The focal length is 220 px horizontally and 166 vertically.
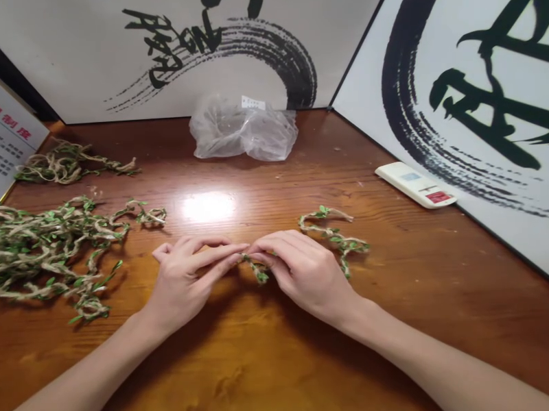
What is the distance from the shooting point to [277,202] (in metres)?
0.370

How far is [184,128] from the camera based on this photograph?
1.536 ft

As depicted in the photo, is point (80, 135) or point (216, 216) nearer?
point (216, 216)

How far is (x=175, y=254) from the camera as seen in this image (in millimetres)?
218

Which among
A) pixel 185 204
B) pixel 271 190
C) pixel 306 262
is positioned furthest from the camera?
pixel 271 190

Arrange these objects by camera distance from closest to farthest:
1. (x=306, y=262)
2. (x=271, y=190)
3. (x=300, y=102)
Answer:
(x=306, y=262)
(x=271, y=190)
(x=300, y=102)

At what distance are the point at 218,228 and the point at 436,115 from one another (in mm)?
422

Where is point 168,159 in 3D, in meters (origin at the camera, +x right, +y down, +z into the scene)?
(-0.215, -0.127, 0.401)

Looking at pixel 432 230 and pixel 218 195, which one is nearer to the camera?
pixel 218 195

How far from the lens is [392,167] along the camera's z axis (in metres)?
0.448

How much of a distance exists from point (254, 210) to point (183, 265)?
6.96 inches

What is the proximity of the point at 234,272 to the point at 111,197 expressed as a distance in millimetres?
266

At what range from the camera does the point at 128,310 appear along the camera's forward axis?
0.232m

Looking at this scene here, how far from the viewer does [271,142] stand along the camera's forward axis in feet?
1.382

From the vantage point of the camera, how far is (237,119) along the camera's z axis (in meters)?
0.398

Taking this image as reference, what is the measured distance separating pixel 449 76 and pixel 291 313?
0.491 meters

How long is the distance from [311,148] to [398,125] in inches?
6.18

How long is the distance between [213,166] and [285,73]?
0.336m

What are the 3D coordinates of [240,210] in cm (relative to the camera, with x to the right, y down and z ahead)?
(-5.7, 1.1, 34.6)

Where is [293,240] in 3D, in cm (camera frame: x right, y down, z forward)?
(1.7, 4.8, 23.9)

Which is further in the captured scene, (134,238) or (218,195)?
(218,195)

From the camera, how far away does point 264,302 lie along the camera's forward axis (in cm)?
27.3

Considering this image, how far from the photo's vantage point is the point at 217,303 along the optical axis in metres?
0.260
